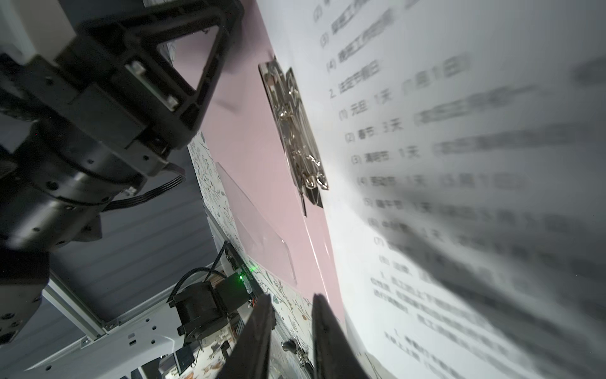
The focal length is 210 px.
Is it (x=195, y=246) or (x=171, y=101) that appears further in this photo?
(x=195, y=246)

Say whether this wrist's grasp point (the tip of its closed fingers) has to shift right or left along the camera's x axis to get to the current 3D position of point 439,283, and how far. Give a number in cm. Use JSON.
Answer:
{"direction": "right", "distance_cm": 6.8}

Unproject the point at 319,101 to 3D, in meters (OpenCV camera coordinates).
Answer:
(0.014, -0.040, 0.109)

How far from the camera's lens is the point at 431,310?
4.14 inches

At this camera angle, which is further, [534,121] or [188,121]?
[188,121]

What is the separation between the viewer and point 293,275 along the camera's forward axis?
246 mm

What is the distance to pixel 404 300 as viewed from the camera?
0.117 metres

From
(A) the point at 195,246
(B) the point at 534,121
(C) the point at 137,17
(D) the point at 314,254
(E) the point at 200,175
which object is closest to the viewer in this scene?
(B) the point at 534,121

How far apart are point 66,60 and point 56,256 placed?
2.066ft

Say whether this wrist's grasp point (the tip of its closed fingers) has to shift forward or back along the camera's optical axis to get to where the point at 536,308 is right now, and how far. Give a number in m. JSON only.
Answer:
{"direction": "back", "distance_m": 0.025}

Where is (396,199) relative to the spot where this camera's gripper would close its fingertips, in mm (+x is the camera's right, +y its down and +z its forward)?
(49, -44, 3)

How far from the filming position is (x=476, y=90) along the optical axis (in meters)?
0.058

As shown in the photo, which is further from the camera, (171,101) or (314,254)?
(314,254)

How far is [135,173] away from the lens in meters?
0.150

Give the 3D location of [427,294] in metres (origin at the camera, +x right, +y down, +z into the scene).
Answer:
(0.066, 0.050, 0.103)

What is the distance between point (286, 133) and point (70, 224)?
15.8cm

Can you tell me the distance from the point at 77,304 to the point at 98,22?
29.07 inches

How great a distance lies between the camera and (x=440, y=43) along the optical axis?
0.060 metres

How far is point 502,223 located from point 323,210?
95 millimetres

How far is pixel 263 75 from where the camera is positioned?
0.147m

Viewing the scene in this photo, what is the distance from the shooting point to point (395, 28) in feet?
0.221

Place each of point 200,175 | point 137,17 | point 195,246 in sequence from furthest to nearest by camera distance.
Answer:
point 195,246 > point 200,175 > point 137,17

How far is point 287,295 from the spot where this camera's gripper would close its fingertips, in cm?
22.1

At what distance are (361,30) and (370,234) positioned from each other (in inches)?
3.63

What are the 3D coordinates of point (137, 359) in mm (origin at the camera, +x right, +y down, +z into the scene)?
(-229, 243, 314)

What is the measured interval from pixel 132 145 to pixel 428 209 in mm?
144

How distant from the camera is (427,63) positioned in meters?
0.064
